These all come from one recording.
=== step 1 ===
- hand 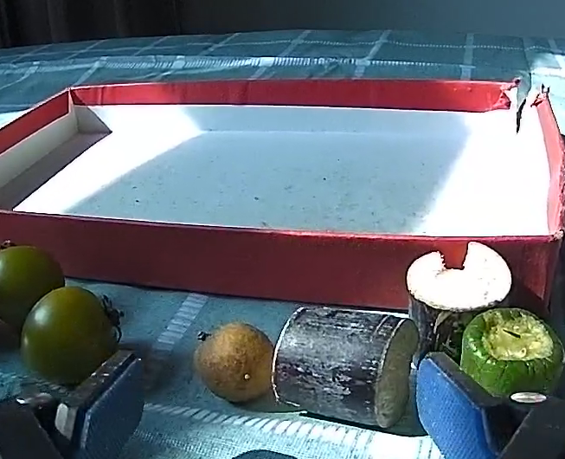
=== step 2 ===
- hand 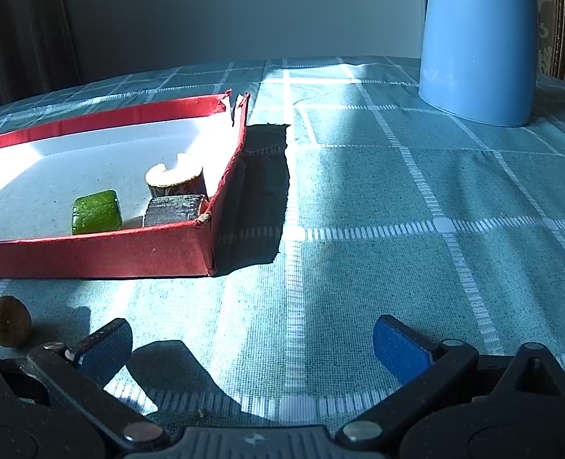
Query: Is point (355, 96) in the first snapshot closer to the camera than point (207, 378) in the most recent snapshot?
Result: No.
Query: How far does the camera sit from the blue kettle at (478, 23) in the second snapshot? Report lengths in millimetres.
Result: 305
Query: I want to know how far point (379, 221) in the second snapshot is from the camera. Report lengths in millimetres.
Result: 219
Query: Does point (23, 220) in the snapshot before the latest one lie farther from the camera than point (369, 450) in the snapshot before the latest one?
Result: Yes.
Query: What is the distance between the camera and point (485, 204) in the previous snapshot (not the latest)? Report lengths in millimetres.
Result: 304
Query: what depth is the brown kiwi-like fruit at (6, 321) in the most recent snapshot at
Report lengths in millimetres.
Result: 140
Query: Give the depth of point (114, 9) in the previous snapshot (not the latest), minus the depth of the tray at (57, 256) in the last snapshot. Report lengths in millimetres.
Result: 1145
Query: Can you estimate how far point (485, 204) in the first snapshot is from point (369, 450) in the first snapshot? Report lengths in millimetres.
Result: 164
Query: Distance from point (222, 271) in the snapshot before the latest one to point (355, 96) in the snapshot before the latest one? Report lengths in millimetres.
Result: 190
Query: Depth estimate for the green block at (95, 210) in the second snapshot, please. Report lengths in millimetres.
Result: 196
